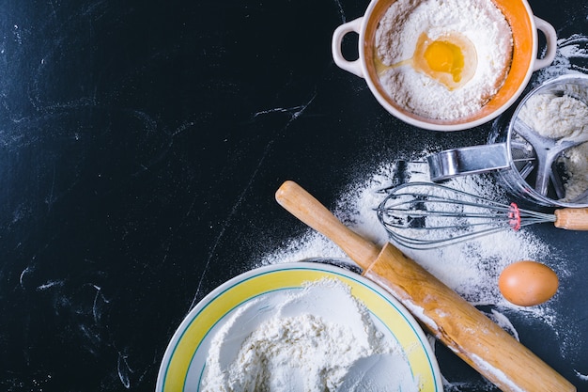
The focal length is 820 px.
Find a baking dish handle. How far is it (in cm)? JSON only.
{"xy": [337, 47], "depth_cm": 77.0}
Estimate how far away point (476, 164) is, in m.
0.775
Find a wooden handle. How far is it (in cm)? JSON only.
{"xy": [326, 223], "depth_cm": 78.5}
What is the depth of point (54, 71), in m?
0.838
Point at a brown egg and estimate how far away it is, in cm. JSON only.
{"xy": [528, 283], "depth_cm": 77.4}
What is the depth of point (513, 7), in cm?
76.6
